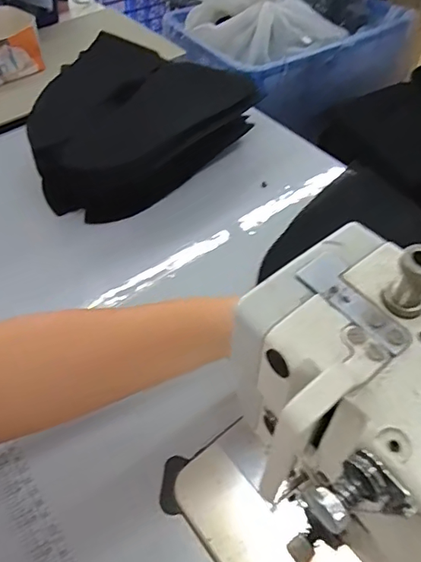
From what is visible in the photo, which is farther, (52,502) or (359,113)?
(359,113)

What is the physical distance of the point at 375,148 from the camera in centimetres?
113.5

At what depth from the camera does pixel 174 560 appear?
1.189ft

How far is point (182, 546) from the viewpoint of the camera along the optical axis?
36.8 centimetres

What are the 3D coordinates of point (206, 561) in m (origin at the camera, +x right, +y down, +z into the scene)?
(-0.004, 0.194, 0.363)

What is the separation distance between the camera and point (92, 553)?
0.36 meters

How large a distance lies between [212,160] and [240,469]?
38.0cm

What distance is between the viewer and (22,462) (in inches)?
15.71

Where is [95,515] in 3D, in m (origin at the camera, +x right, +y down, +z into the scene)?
(-0.087, 0.174, 0.380)

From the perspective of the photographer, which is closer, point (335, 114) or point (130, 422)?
point (130, 422)

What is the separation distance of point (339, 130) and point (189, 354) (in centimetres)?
97.0

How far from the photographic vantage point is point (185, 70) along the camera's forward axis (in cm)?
58.7

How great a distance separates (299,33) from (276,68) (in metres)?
0.17

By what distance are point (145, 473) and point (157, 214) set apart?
29.1 cm

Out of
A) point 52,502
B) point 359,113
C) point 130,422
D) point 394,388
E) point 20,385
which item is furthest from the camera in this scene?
point 359,113

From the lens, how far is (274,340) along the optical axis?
8.41 inches

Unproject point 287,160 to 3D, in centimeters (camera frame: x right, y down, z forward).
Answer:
(10.0, -15.8, 62.4)

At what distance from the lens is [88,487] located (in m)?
0.39

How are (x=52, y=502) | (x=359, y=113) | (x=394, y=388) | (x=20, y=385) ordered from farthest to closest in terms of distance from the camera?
(x=359, y=113), (x=52, y=502), (x=20, y=385), (x=394, y=388)

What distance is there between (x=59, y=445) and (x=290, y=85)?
1.03 metres

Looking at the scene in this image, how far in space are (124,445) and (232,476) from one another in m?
0.09

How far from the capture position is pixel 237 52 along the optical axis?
123.2 cm

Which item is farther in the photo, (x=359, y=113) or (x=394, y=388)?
(x=359, y=113)
